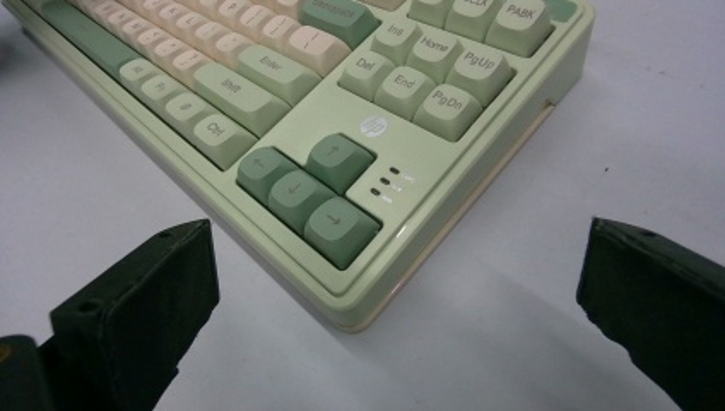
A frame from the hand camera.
Q1. Estimate depth: pixel (582, 220). Use mm. Roughly is fine.
A1. 130

Q2. Estimate depth: pixel (700, 351). Use mm. Roughly is fine.
A2. 61

Q3. Estimate depth: pixel (479, 72). Use mm. Roughly is fine.
A3. 128

Q4. Estimate depth: pixel (195, 177). Use mm. Roughly is fine.
A4. 144

